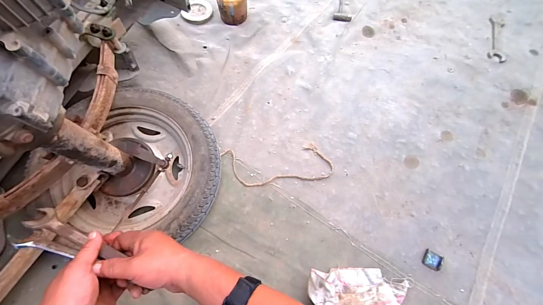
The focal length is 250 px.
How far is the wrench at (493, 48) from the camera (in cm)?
99.4
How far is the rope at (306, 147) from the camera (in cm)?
70.5
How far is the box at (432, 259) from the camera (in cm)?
60.9
